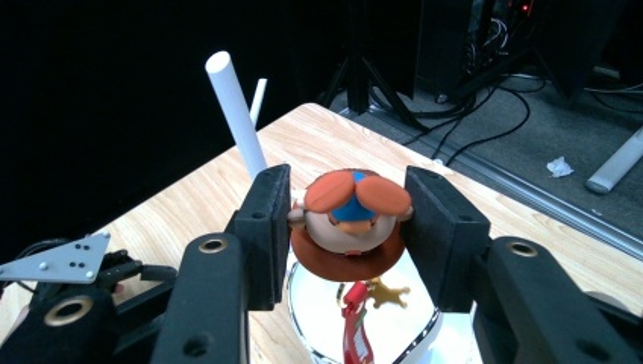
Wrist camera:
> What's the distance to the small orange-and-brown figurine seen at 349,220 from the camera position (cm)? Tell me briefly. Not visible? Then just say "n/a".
9.3 cm from the camera.
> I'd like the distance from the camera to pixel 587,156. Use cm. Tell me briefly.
Pixel 587,156 sits about 127.4 cm away.
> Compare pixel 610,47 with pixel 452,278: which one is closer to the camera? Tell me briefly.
The closer one is pixel 452,278.
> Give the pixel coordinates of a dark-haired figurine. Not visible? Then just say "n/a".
n/a
